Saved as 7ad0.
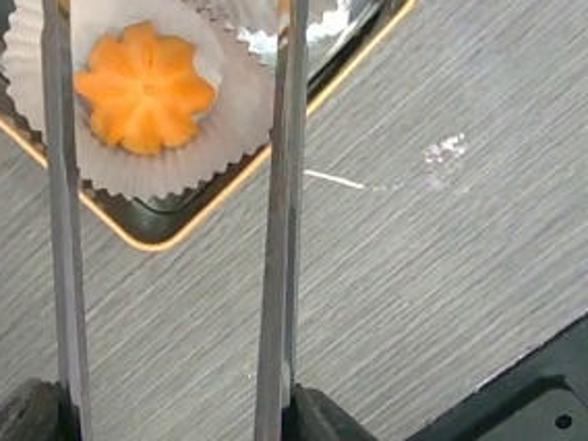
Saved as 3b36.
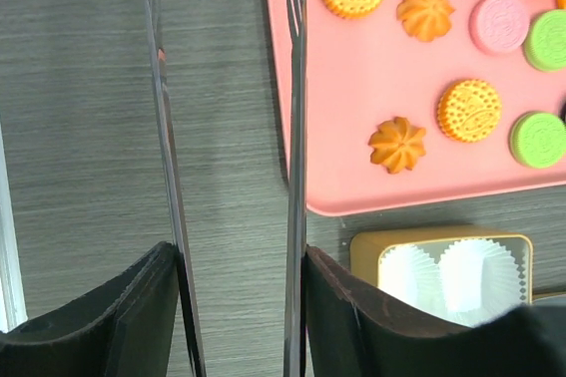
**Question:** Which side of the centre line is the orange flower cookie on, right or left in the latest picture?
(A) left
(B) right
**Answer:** B

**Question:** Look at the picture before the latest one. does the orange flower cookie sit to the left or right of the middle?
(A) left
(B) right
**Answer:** A

